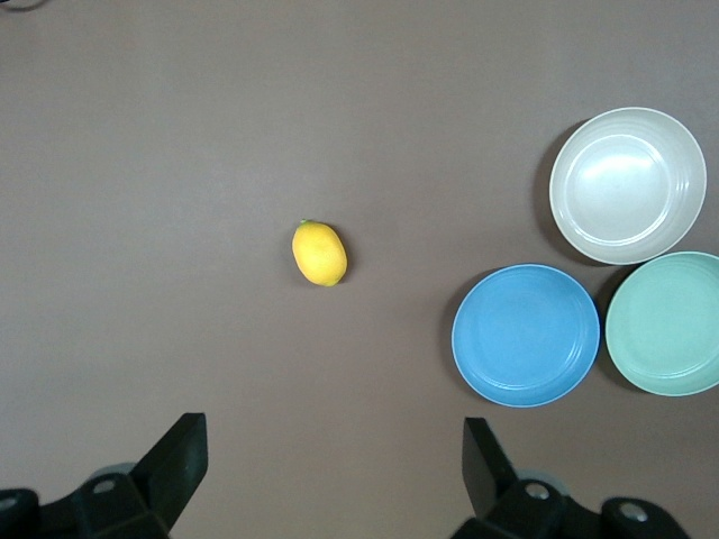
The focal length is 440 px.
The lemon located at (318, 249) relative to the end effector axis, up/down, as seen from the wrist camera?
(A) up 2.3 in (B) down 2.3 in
(A) up 2.3 in
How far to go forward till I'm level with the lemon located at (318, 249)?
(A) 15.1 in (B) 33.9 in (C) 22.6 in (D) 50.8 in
(A) 15.1 in
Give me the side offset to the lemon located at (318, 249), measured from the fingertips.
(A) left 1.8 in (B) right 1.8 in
(A) left 1.8 in
